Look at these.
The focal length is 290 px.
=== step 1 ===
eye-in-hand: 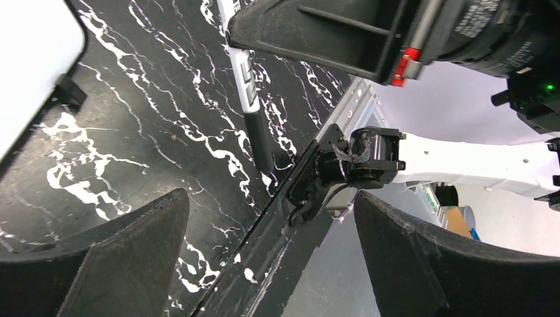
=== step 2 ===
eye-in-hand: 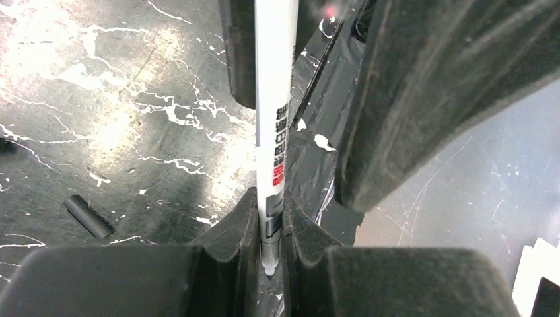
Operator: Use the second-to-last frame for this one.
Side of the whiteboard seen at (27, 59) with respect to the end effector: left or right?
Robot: left
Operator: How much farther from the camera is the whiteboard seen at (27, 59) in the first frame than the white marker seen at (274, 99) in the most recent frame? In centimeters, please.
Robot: 14.0 cm
